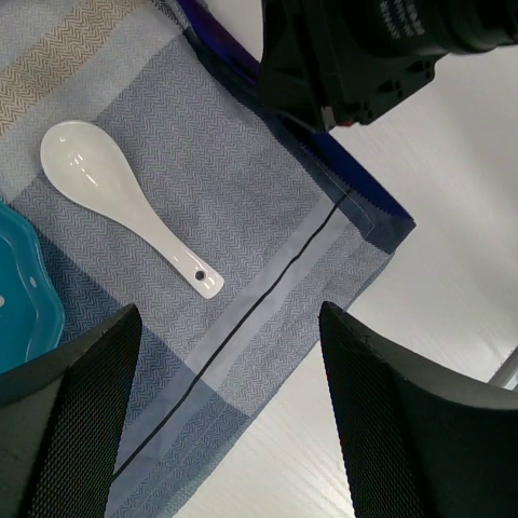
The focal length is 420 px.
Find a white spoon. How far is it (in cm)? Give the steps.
Position in the image: (86, 167)
Opposite edges: (49, 129), (215, 294)
Apparent size = √((215 − 49)² + (294 − 129)²) = 234 px
True size ≈ 13.7 cm
Depth = focal length × true size ÷ apparent size = 420 × 13.7 ÷ 234 = 24.6 cm
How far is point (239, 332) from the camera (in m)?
0.279
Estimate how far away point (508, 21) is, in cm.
11.8
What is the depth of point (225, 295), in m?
0.276
